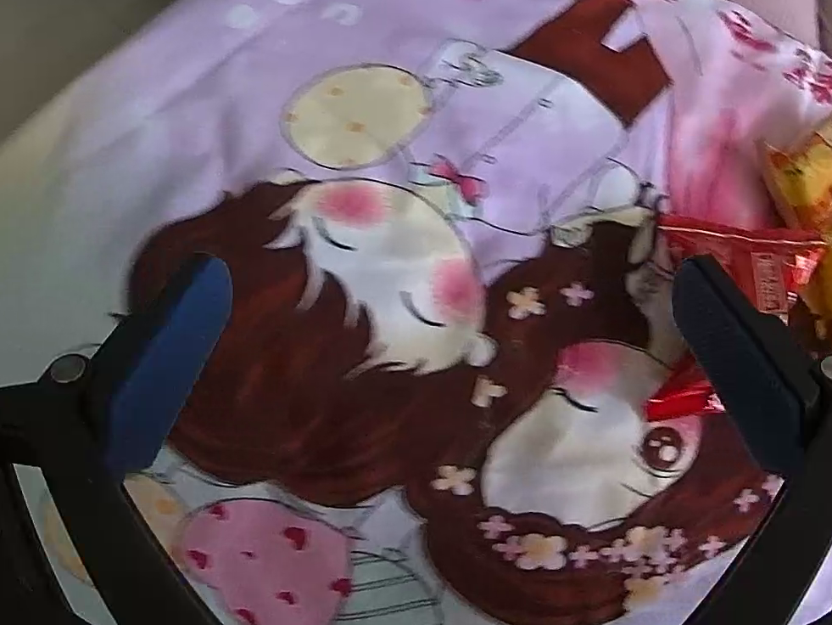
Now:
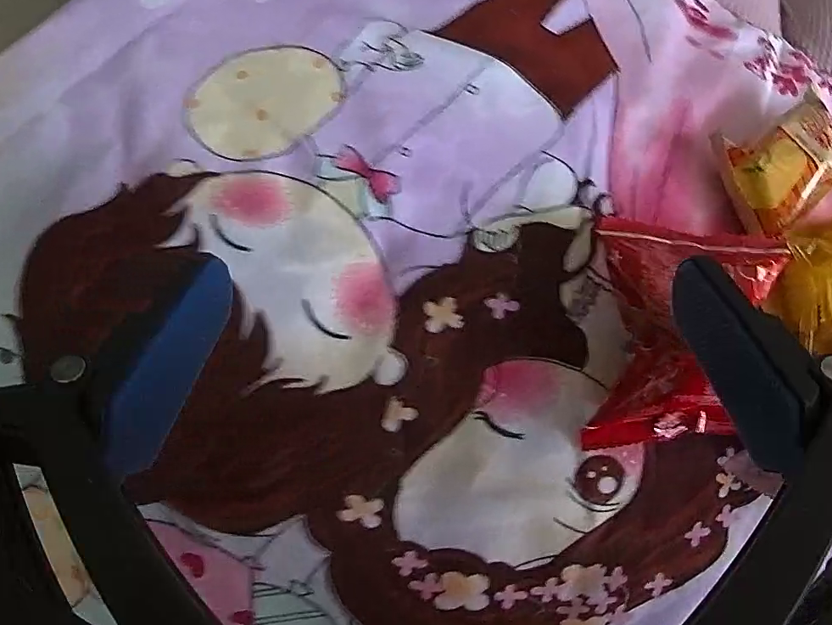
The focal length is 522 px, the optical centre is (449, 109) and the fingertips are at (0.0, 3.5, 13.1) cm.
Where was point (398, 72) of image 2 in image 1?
[478, 88]
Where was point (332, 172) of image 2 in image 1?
[425, 179]
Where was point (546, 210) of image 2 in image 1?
[613, 209]
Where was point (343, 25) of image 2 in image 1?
[425, 45]
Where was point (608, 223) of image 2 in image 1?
[668, 220]
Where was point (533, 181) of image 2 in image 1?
[601, 184]
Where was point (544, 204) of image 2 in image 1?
[611, 204]
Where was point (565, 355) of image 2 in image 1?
[631, 337]
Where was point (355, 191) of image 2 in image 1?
[447, 195]
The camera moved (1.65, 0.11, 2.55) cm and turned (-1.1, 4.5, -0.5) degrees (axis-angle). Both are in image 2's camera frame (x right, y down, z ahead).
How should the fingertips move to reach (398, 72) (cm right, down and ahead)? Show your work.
Match in image 1: (478, 88)
Lens distortion: small
With the camera's turn undone = (478, 88) rotated by (1.1, -4.5, 0.5) degrees = (437, 78)
Shift in x = 437 − 398 = 39 px
Pixels from centre = 437 − 449 = -12 px
Depth = (focal length × move right − pixels from centre × move ahead) ÷ shift = (522 × 1.65 − (-12) × 2.55) ÷ 39 = (861.3 − (-30.6)) ÷ 39 = 891.9 ÷ 39 = 22.9 cm
Right of the camera = (x − centre x) × depth ÷ focal length = (398 − 449) × 22.9 ÷ 522 = -2.2 cm
Down from the camera = (y − centre y) × depth ÷ focal length = (72 − 109) × 22.9 ÷ 522 = -1.6 cm
From the fingertips = (right, down, depth) − fingertips = (-2.2, -1.6, 22.9) − (0.0, 3.5, 13.1) = (-2.2, -5.1, 9.8) cm
Would the fingertips close on that exact spot? no
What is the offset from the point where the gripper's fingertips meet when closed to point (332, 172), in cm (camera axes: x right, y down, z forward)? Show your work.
Match in image 1: (425, 179)
Lens distortion: small
With the camera's turn undone = (425, 179) rotated by (1.1, -4.5, 0.5) degrees = (383, 169)
Shift in x = 383 − 332 = 51 px
Pixels from centre = 383 − 449 = -66 px
Depth = (focal length × move right − pixels from centre × move ahead) ÷ shift = (522 × 1.65 − (-66) × 2.55) ÷ 51 = (861.3 − (-168.3)) ÷ 51 = 1029.6 ÷ 51 = 20.2 cm
Right of the camera = (x − centre x) × depth ÷ focal length = (332 − 449) × 20.2 ÷ 522 = -4.5 cm
Down from the camera = (y − centre y) × depth ÷ focal length = (172 − 109) × 20.2 ÷ 522 = 2.4 cm
From the fingertips = (right, down, depth) − fingertips = (-4.5, 2.4, 20.2) − (0.0, 3.5, 13.1) = (-4.5, -1.1, 7.1) cm
Would the fingertips close on that exact spot? no
